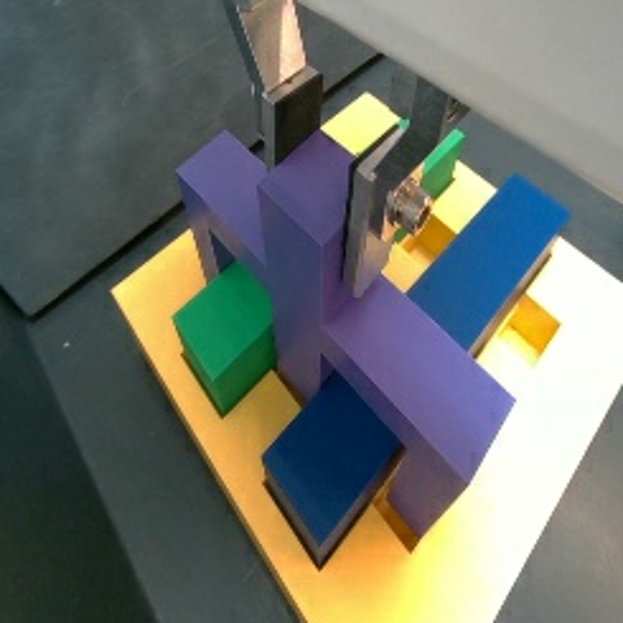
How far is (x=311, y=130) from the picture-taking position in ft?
0.47

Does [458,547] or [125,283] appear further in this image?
[125,283]

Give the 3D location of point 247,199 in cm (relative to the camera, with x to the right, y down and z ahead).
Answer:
(-2.8, -3.7, 17.6)

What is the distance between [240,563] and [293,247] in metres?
0.15

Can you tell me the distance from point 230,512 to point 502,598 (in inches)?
5.68

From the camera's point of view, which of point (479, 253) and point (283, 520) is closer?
point (283, 520)

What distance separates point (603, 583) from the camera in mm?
218

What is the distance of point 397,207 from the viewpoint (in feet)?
0.36

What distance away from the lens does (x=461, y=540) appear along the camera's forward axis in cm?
17.8

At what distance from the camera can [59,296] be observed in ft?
1.00

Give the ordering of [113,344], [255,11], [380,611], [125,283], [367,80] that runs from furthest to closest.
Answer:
[367,80] → [113,344] → [125,283] → [380,611] → [255,11]

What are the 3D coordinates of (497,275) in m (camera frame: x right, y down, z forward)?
(0.097, -0.014, 0.209)

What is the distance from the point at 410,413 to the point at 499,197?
14.8cm

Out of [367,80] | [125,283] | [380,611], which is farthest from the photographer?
[367,80]

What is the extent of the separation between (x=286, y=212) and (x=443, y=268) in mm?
116

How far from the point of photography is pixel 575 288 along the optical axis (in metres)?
0.24

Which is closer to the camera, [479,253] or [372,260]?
[372,260]

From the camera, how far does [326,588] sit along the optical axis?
169 mm

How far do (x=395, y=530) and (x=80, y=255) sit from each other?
0.890ft

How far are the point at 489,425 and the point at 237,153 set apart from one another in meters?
0.14

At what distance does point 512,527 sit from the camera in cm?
18.0

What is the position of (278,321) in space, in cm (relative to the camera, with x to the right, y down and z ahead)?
(-1.5, 0.3, 17.6)

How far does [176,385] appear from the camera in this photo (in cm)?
21.2
